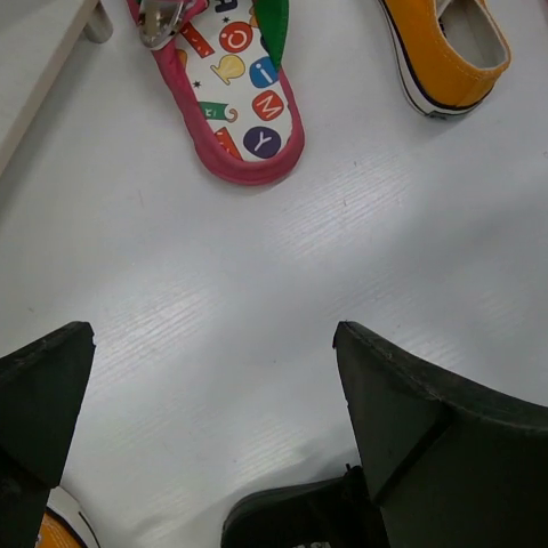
[request] State whether the orange sneaker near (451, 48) lies to the right or left of the flip-flop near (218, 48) as seen in the image.
[reply] right
[request] which way should the gripper go, right or left, to give the black shoe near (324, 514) more room?
[reply] left
[request] vertically in the picture, does the flip-flop go down or up to reach the black shoe?
[reply] down
